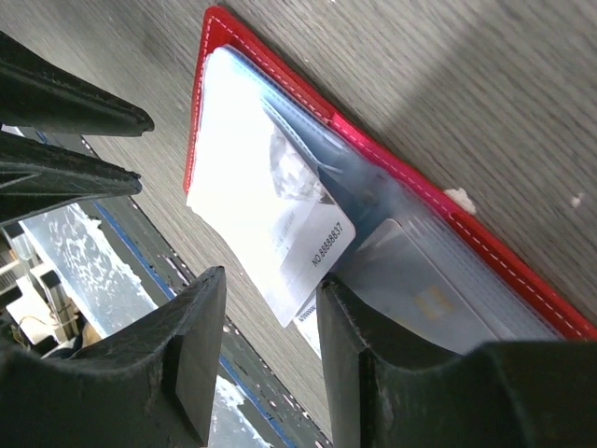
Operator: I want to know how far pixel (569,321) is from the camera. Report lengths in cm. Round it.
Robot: Approximately 11 cm.
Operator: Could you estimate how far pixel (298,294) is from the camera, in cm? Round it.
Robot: About 16 cm from the camera.
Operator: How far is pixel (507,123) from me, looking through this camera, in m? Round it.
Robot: It's about 0.09 m away.
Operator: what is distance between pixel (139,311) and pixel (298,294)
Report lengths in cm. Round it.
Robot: They're about 31 cm apart.
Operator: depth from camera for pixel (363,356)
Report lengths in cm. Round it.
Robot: The depth is 7 cm.
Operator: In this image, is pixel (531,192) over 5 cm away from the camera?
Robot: yes
